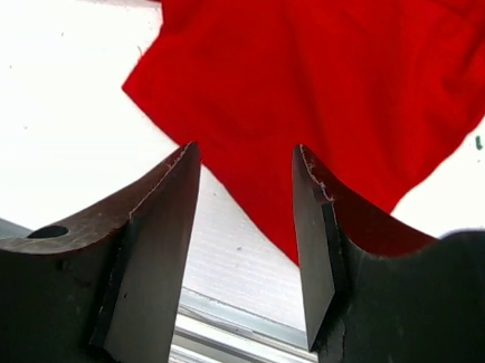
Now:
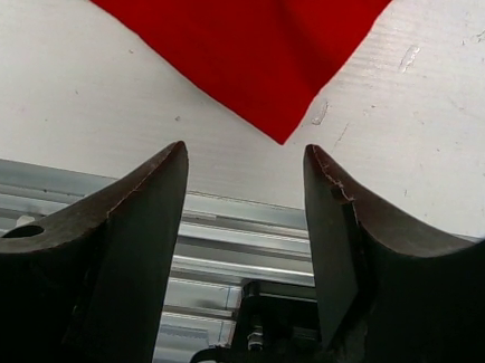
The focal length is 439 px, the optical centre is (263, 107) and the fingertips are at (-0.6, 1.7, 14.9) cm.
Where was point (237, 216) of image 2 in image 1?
[269, 334]
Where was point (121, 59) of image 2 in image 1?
[206, 198]
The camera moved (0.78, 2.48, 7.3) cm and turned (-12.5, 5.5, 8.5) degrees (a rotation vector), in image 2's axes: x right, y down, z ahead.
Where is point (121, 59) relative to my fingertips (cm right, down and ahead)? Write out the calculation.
Match in image 1: (206, 198)
Lens distortion: small
Corrected for the turn = (206, 198) rotated by (12.5, -5.5, -8.5) degrees = (171, 112)
Shift in y = 112 - 59 = 53 px
Pixels from centre = 112 - 107 = 5 px
Depth = (focal length · move down - pixels from centre · move ahead) / shift = (439 · 2.48 - 5 · 7.3) / 53 = (1088.72 - 36.5) / 53 = 1052.22 / 53 = 19.9 cm
Right of the camera = (x - centre x) · depth / focal length = (121 - 263) · 19.9 / 439 = -6.4 cm
Down from the camera = (y - centre y) · depth / focal length = (59 - 107) · 19.9 / 439 = -2.2 cm
From the fingertips = (right, down, depth) - fingertips = (-6.4, -2.2, 19.9) - (-0.6, 1.7, 14.9) = (-5.8, -3.9, 5.0) cm
Between the fingers? no
